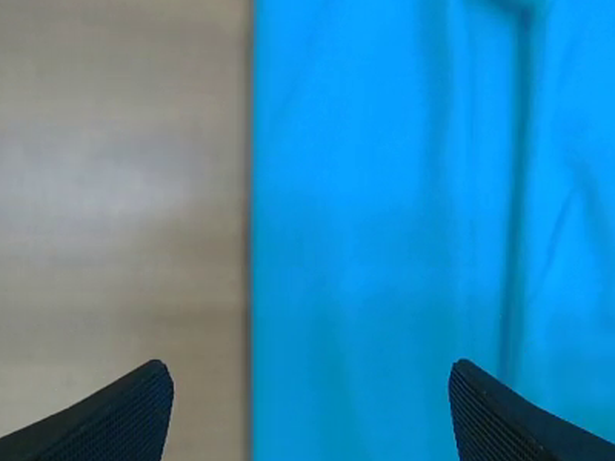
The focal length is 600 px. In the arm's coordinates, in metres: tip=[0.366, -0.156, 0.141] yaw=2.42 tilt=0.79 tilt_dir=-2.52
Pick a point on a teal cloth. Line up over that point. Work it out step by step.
Teal cloth: at (469, 92)
Spot straight below the gripper: (256, 302)
Error right in the picture ~ 0.104 m
Error up in the picture ~ 0.098 m
Picture right, in the arm's axes = (cos(yaw), sin(yaw)) = (cos(2.42), sin(2.42)) = (-0.751, 0.661)
Picture up, in the arm's axes = (-sin(yaw), cos(yaw)) = (-0.661, -0.751)
Move = error right * picture right + error up * picture up = 0.104 * (-0.751, 0.661) + 0.098 * (-0.661, -0.751) = (-0.143, -0.005) m
Target = tip + move = (0.366, -0.156) + (-0.143, -0.005) = (0.223, -0.161) m
Length of the move = sqrt((-0.143)**2 + (-0.005)**2) = 0.143 m
Lined up before moving (within 0.02 m)? 0.143 >= 0.02, so no
